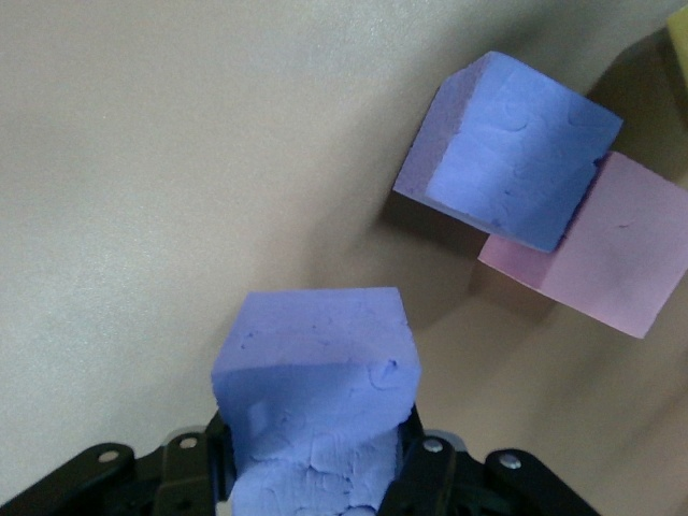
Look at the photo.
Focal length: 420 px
Q1. I need to know if the spot at pixel [533, 426] is closer than 10 centimeters to the camera. Yes or no?
A1. no

Q2. Report the depth value at the purple block near [314, 403].
A2. about 12.3 centimeters

Q3. what is distance of the mauve-pink block near [602, 253] to the camera
A3. about 17.2 centimeters

Q4. What's the camera's distance to the spot at pixel [244, 396]?
A4. about 12.1 centimeters

Q5. Work out how far the spot at pixel [378, 447] is from the camera's viewpoint.
A5. about 12.9 centimeters

Q6. Is the spot at pixel [333, 376] nearer to the point the photo was taken from than the spot at pixel [213, 105]? Yes or no?
A6. yes

Q7. How far back from the lens is the spot at pixel [389, 328]?
A7. about 13.7 centimeters

Q8. Tell me the distance between the camera and the spot at pixel [268, 80].
A8. about 19.6 centimeters

